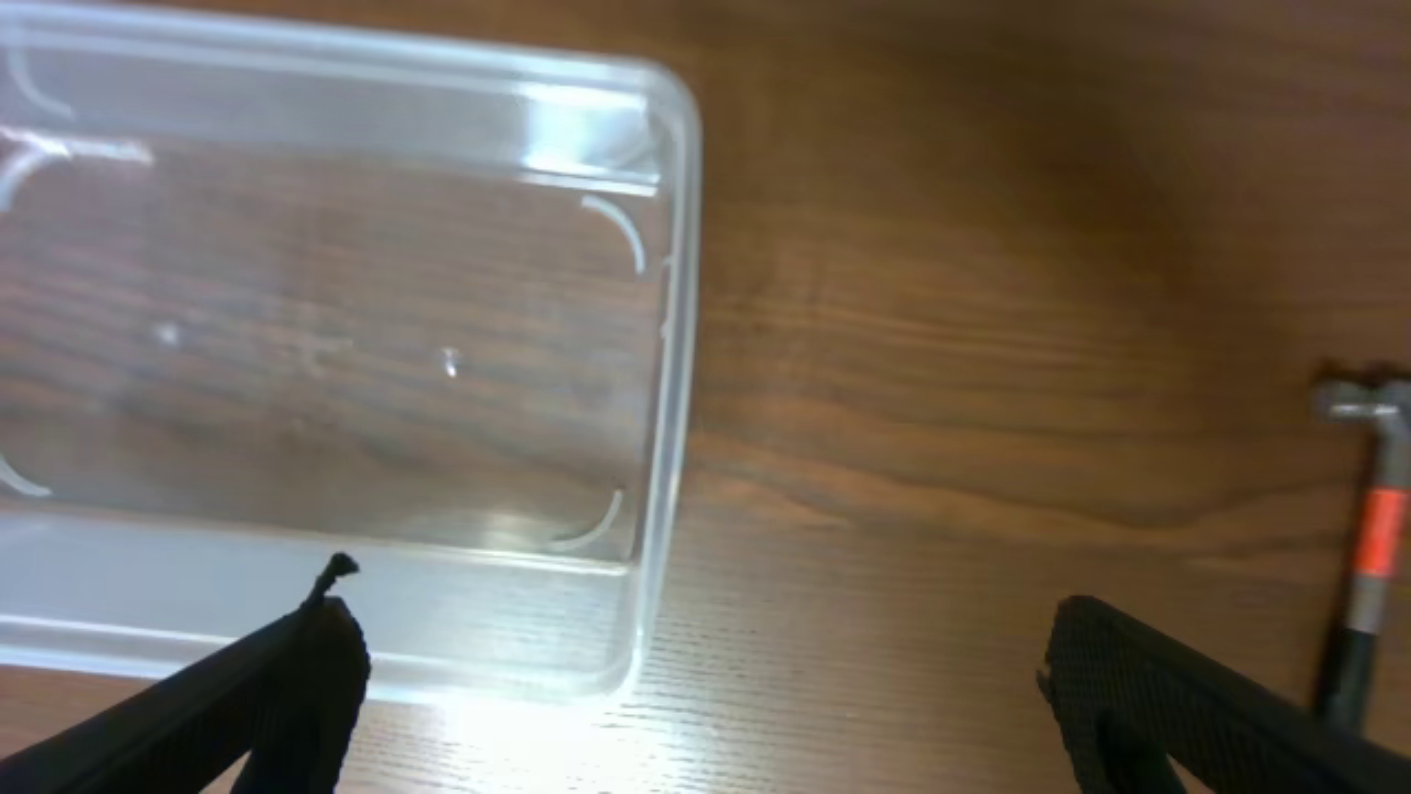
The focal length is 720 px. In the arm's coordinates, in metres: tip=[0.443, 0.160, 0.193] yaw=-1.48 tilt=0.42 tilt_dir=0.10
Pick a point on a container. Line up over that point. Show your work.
Container: pixel (349, 223)
Spot straight below the gripper: (702, 472)
Offset right in the image ≈ -0.145 m
Offset up in the image ≈ 0.101 m
Image right, in the arm's axes = (cos(yaw), sin(yaw)) = (cos(-1.48), sin(-1.48)) = (0.091, -0.996)
Image up, in the arm's axes = (-sin(yaw), cos(yaw)) = (0.996, 0.091)
Move = offset right × image right + offset up × image up = -0.145 × (0.091, -0.996) + 0.101 × (0.996, 0.091) = (0.087, 0.154) m
New position = tip + move = (0.443, 0.160) + (0.087, 0.154) = (0.530, 0.314) m
Distance to move = √(0.087² + 0.154²) = 0.177 m
Already lined up (within 0.02 m)? 0.177 ≥ 0.02, so no
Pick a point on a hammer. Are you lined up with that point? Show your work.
Hammer: pixel (1350, 400)
Spot straight below the gripper: (702, 472)
Offset right in the image ≈ 0.266 m
Offset up in the image ≈ 0.032 m
Image right, in the arm's axes = (cos(yaw), sin(yaw)) = (cos(-1.48), sin(-1.48)) = (0.091, -0.996)
Image up, in the arm's axes = (-sin(yaw), cos(yaw)) = (0.996, 0.091)
Move = offset right × image right + offset up × image up = 0.266 × (0.091, -0.996) + 0.032 × (0.996, 0.091) = (0.056, -0.262) m
New position = tip + move = (0.443, 0.160) + (0.056, -0.262) = (0.499, -0.102) m
Distance to move = √(0.056² + (-0.262)²) = 0.268 m
Lined up (within 0.02 m)? 0.268 ≥ 0.02, so no
